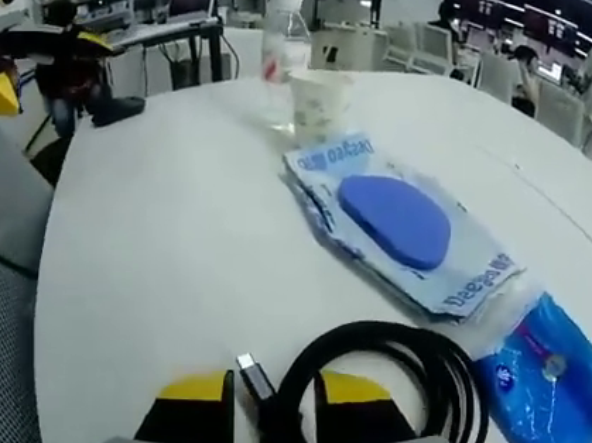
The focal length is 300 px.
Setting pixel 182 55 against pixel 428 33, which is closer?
pixel 182 55

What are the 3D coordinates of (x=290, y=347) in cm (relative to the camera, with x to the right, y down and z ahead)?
(-0.2, 7.0, 15.5)

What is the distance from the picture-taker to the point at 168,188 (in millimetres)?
267

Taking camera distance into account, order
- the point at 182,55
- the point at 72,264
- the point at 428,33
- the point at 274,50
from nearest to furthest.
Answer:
1. the point at 72,264
2. the point at 274,50
3. the point at 182,55
4. the point at 428,33

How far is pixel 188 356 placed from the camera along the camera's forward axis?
0.475ft

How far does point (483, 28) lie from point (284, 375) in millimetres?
3860

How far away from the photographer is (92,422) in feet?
0.340

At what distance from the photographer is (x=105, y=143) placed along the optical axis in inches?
14.04

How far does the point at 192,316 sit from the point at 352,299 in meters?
0.100

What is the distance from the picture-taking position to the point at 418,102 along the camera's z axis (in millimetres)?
547

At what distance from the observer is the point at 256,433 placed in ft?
0.378

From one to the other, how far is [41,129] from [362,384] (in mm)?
3980

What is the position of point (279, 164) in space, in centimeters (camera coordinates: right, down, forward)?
(-1.7, -5.9, 30.6)

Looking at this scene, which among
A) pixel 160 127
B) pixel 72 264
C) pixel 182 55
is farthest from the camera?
pixel 182 55

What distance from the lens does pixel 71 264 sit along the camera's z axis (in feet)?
0.614

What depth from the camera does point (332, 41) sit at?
4.485m

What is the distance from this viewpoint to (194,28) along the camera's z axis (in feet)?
1.812

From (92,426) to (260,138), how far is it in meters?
0.334

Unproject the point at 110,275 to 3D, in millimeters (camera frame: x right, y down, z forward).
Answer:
(-133, 37, 183)

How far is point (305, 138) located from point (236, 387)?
0.259 m

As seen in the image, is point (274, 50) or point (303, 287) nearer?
point (303, 287)

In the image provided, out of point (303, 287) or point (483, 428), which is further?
point (303, 287)

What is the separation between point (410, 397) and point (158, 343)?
0.145 metres
